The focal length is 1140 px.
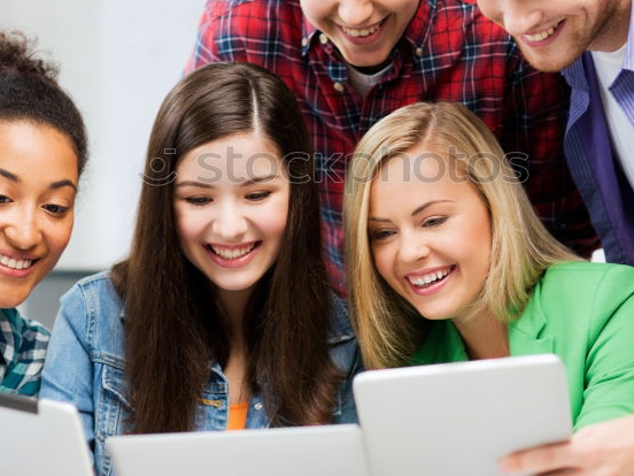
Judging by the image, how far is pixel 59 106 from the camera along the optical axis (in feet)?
6.50

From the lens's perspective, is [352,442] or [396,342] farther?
[396,342]

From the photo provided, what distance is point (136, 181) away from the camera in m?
3.87

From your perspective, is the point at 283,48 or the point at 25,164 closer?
the point at 25,164

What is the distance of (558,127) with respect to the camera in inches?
85.2

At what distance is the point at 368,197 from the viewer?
1888mm

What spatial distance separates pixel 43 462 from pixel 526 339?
2.60ft

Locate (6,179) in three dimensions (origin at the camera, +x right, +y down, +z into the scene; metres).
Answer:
(-0.50, -0.09, 1.86)

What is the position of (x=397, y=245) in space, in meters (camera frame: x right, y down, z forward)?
(0.13, 0.01, 1.88)

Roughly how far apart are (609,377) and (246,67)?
31.9 inches

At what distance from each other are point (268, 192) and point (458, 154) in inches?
12.9

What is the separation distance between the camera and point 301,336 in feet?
6.36

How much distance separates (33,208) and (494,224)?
29.9 inches

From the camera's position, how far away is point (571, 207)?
7.37ft

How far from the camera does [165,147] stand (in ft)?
6.32

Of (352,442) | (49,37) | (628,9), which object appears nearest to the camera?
(352,442)

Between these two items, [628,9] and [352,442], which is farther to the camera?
[628,9]

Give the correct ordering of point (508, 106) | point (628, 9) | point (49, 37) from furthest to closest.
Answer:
point (49, 37) > point (508, 106) > point (628, 9)

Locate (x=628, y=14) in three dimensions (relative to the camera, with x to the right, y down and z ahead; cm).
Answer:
(48, -34, 172)

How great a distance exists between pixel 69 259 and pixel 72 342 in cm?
218

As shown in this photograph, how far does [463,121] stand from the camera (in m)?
1.96

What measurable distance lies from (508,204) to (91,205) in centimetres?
234

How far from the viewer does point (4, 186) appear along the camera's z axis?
6.09ft
